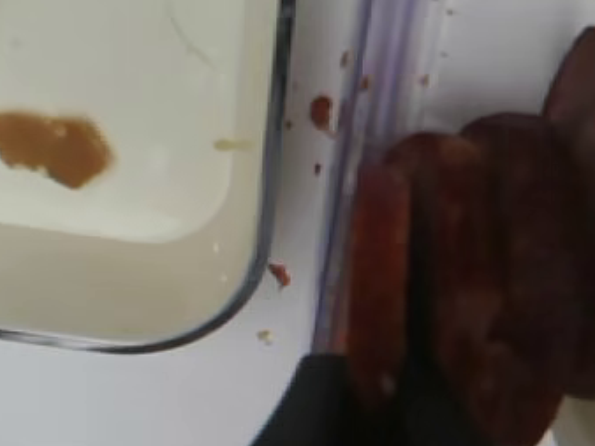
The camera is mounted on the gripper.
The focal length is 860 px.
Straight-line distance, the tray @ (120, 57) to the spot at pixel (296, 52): 3 cm.
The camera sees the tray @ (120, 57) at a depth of 17 cm.
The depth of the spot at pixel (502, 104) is 17 cm.
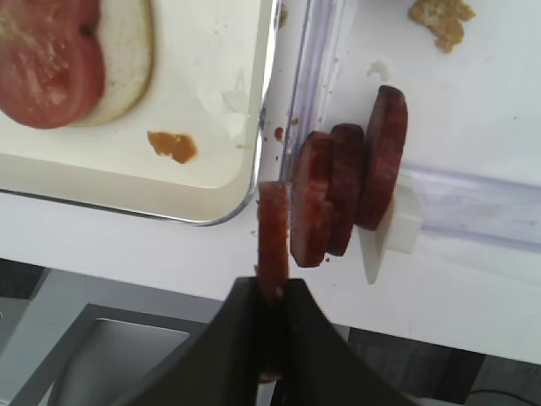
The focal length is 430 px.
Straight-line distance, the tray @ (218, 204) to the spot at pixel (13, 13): 12 cm.
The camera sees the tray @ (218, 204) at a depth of 22 cm.
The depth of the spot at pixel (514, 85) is 19 cm.
